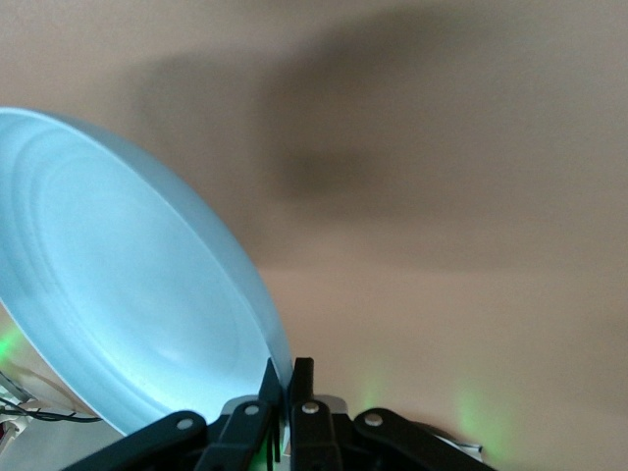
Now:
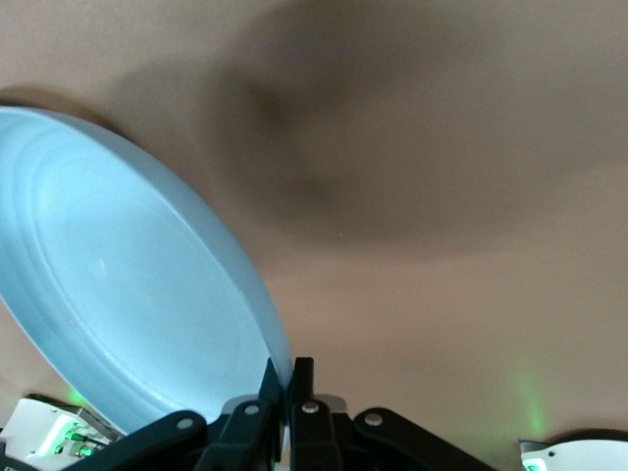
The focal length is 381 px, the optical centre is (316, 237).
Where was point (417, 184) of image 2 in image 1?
[232, 212]
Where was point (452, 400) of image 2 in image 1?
hidden
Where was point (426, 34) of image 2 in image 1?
[217, 112]
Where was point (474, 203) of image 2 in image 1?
[273, 232]
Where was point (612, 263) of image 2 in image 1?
[375, 290]
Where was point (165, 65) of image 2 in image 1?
[42, 96]
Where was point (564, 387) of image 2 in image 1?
[371, 383]
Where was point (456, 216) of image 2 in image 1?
[263, 240]
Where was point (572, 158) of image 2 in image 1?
[329, 211]
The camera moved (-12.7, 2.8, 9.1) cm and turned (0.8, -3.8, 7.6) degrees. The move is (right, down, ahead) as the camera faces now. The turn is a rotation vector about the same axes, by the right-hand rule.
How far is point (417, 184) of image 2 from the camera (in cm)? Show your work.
In image 1: (232, 212)
Lens distortion: small
Corrected for the turn = (232, 212) rotated by (-0.8, 3.8, -7.6) degrees = (256, 227)
Shift in x = 256 - 417 = -161 px
Pixels from centre = 256 - 316 = -60 px
Depth = (focal length * move right - pixels from centre * move ahead) / shift = (381 * (-12.7) - (-60) * 9.1) / (-161) = (-4838.7 - (-546)) / (-161) = -4292.7 / (-161) = 26.7 cm
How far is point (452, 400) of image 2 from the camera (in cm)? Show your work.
In image 1: hidden, so can't triangulate
Depth ≈ 44.6 cm
